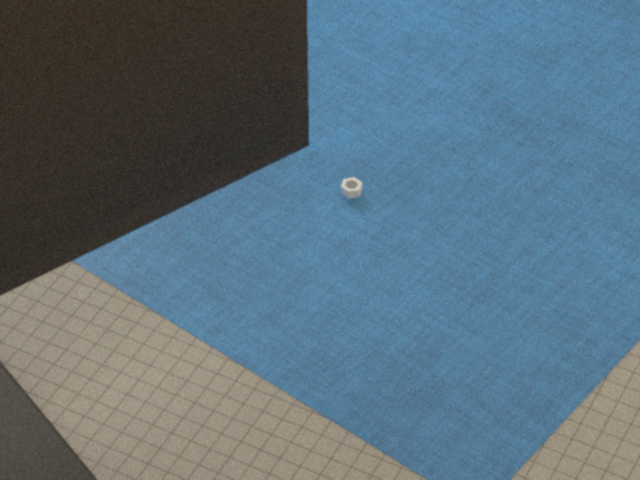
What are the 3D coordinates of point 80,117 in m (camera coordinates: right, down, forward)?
(-0.093, -0.048, 0.707)

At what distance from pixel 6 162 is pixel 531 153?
343 millimetres

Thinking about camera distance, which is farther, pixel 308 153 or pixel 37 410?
pixel 308 153

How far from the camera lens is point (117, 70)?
705mm

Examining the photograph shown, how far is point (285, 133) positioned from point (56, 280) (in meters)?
0.16

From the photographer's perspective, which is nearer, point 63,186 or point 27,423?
point 63,186

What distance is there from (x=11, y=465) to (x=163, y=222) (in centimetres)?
17.3

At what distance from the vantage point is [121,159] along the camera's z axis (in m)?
0.73

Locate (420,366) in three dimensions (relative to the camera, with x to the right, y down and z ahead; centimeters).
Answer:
(4.7, 5.9, 84.3)

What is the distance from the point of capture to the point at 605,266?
2.917 ft

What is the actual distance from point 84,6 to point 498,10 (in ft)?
1.35

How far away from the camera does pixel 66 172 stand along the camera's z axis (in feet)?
2.36

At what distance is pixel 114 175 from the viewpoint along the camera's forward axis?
2.420 ft

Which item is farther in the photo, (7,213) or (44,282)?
(44,282)

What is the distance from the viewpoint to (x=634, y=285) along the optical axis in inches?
34.64

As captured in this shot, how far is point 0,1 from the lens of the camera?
65.0 cm

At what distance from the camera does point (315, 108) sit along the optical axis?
977 millimetres
